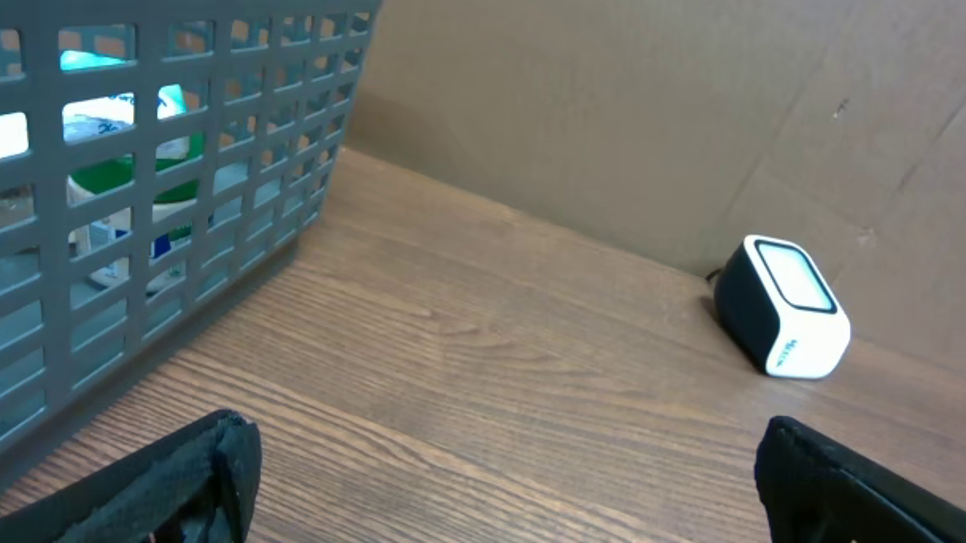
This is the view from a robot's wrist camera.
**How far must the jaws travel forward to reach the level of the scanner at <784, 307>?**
0.326 m.

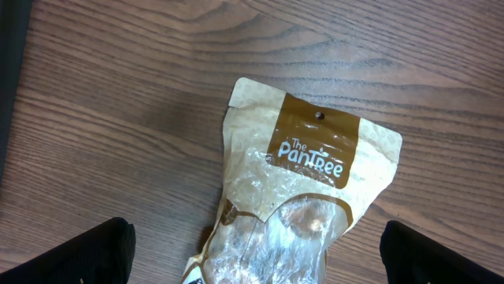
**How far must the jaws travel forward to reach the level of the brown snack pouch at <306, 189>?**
0.101 m.

